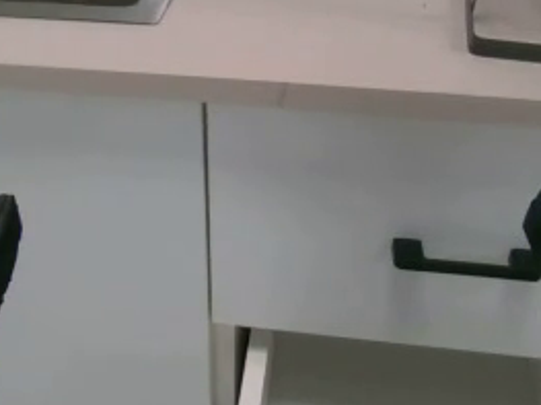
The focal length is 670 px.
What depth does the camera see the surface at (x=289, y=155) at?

Depth: 45.4cm.

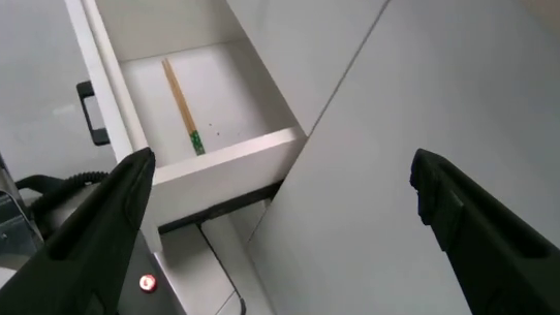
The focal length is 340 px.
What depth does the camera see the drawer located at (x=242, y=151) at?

Depth: 38.4cm.

